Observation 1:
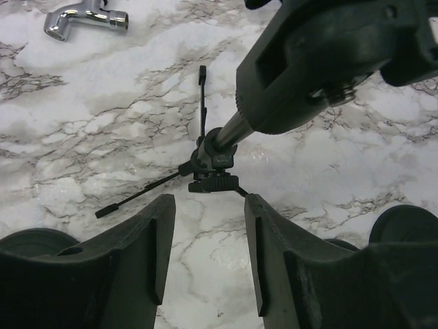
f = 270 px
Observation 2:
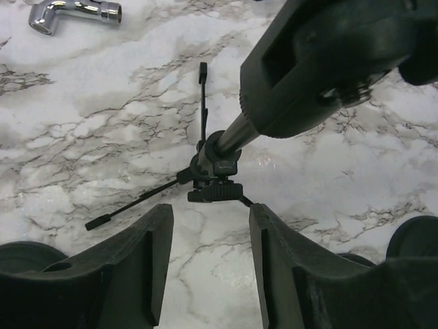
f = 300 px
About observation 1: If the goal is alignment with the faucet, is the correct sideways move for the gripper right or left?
left

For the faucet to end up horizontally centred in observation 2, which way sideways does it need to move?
right

